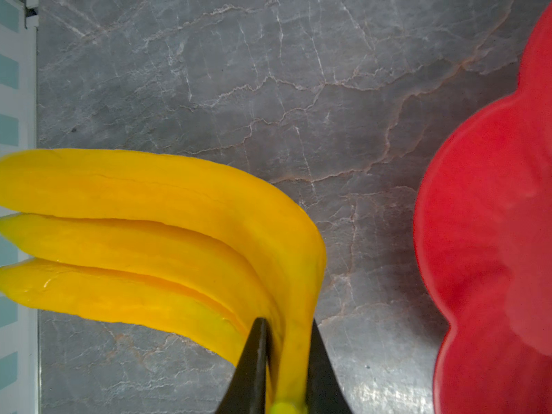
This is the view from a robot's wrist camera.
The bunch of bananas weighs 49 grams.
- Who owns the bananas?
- I can't tell from the photo.
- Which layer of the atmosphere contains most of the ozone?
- The stratosphere
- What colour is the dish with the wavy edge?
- Red
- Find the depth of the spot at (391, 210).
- About 14.2 centimeters
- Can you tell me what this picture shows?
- A dark gripper holds a bunch of yellow bananas above a grey marbled surface, with a red scalloped dish at the right and a white and pale teal object at the left edge.
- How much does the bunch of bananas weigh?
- The bunch of bananas weighs 49 grams.
